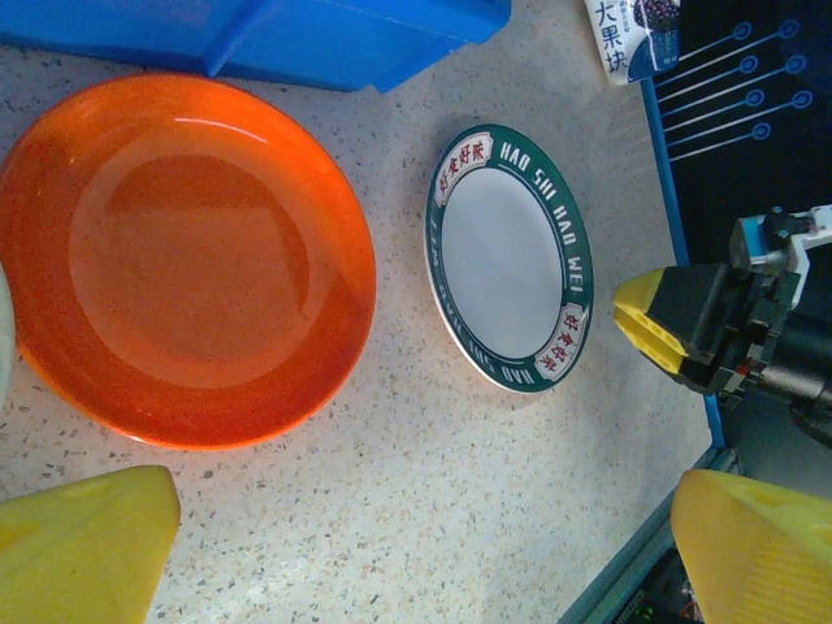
Operator: Imagine someone sliding the smaller green-rimmed plate at (507, 246) over to the orange plate at (186, 247). Right or left, in the image?
Robot: left
Operator: Thinking about the orange plate at (186, 247), would the smaller green-rimmed plate at (507, 246) need to go farther away from the camera or closer to the camera to end up in the same spot?
Robot: closer
